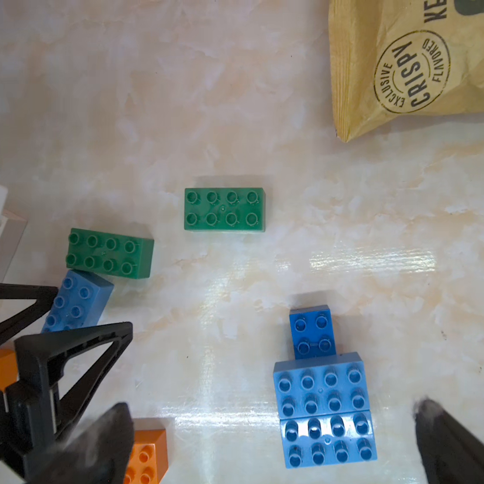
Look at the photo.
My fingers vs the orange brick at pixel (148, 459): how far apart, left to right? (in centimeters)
Roughly 9.8 cm to the left for the orange brick at pixel (148, 459).
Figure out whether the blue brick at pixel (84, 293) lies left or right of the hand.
Left, judging by the image.
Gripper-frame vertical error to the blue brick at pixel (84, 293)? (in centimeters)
The up/down move of the end effector in its own frame that lines it up with the blue brick at pixel (84, 293) is 4.1 cm down.
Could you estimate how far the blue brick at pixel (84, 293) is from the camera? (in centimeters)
Around 23.0 cm.
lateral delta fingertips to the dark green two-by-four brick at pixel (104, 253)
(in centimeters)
It's 13.8 cm to the left.
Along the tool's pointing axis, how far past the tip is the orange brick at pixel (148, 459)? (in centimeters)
The orange brick at pixel (148, 459) is 7.6 cm ahead.
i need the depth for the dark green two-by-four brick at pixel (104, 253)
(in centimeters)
24.0 cm, roughly.
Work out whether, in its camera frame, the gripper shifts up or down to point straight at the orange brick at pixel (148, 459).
In the picture, down.
